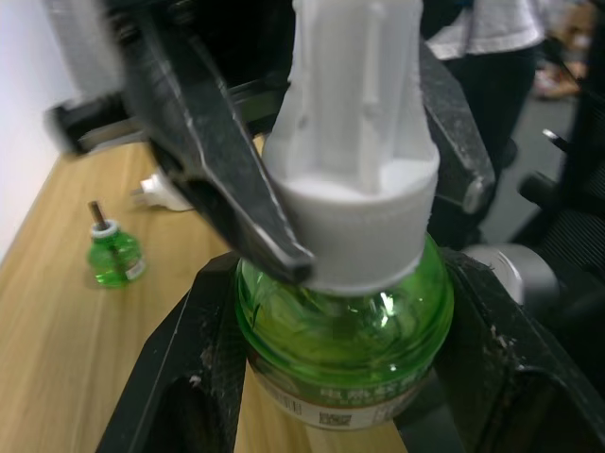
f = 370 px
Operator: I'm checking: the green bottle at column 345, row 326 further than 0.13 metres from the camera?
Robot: No
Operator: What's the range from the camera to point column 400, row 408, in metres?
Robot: Approx. 0.070 metres
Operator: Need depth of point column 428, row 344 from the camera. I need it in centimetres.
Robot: Approx. 6.7 centimetres
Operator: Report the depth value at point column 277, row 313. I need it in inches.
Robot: Approx. 2.6 inches
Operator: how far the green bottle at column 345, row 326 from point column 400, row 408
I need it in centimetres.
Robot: Approx. 2.2 centimetres
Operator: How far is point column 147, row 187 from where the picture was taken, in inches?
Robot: Approx. 15.2 inches
